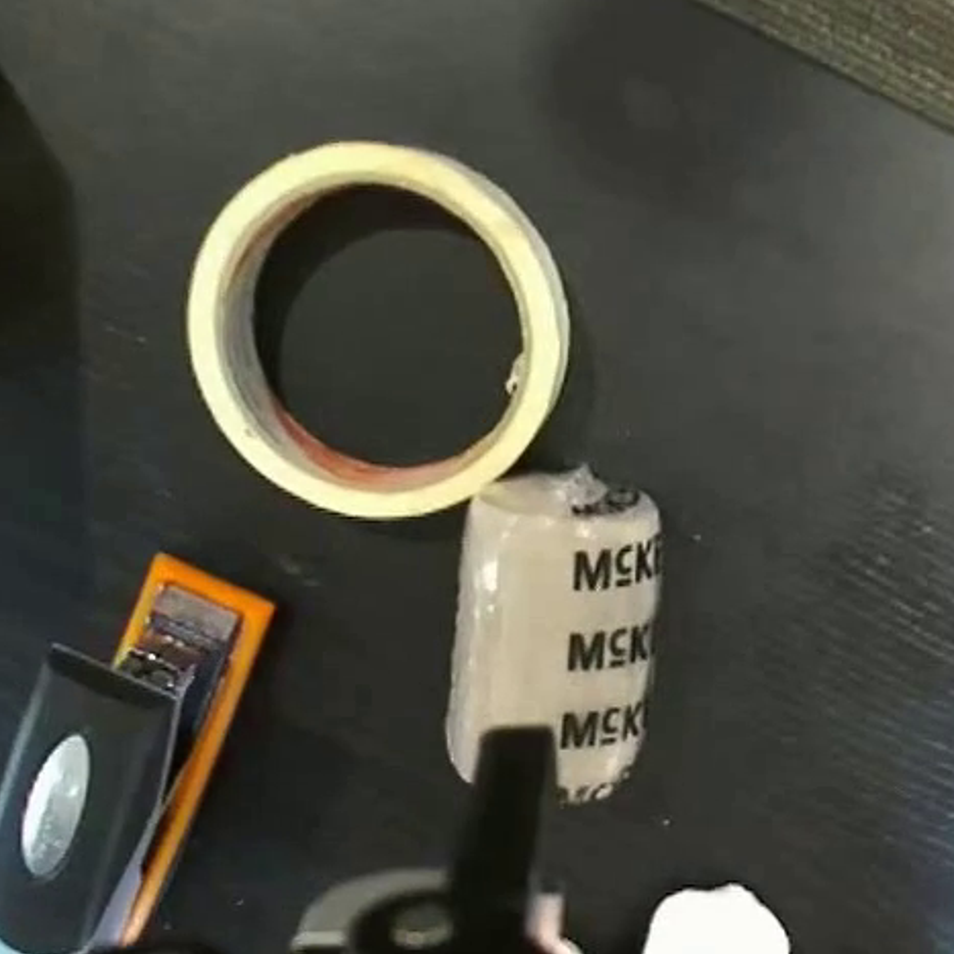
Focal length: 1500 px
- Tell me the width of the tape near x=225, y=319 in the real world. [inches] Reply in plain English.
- To fit around the tape near x=225, y=319, the fingers should spread 4 in.
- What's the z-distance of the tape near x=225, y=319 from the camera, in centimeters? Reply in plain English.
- The tape near x=225, y=319 appears at a camera distance of 38 cm.
